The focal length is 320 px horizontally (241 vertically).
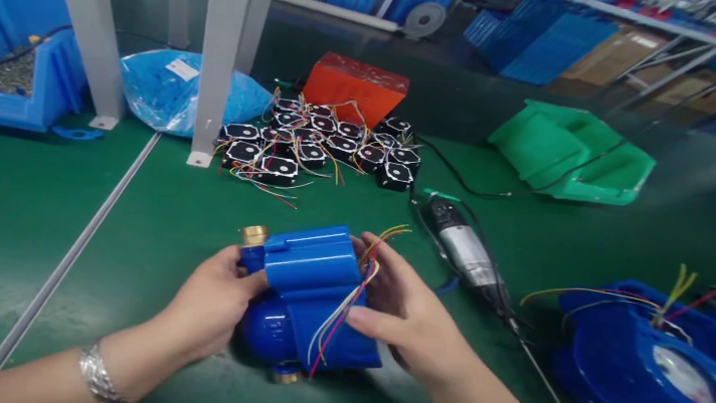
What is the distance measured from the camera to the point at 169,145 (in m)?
0.386

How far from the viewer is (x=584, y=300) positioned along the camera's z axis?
393 mm

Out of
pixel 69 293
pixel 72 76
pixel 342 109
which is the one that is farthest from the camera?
pixel 342 109

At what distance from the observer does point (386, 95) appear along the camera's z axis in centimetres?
55.4

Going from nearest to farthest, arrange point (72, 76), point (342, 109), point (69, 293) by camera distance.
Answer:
point (69, 293) < point (72, 76) < point (342, 109)

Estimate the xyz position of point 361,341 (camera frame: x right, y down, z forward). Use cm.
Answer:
(0.1, 12.5, 22.2)

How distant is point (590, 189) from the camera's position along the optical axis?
666mm

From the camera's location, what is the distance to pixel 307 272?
20.5 cm

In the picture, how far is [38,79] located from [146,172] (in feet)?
0.560

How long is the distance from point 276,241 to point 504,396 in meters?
0.189

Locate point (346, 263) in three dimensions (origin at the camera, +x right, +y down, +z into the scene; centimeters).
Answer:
(-0.8, 5.2, 20.4)

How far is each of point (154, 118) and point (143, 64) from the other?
0.343 feet

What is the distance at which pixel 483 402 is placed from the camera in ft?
0.727

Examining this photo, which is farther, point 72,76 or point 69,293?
point 72,76

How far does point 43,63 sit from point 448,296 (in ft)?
1.877

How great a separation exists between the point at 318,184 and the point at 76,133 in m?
0.335

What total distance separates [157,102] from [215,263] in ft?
1.070

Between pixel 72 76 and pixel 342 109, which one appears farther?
pixel 342 109

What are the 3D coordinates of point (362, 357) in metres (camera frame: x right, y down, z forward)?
(0.002, 0.141, 0.227)

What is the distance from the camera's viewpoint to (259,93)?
47.3cm

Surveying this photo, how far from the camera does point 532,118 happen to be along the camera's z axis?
707 mm

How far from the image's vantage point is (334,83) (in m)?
0.538
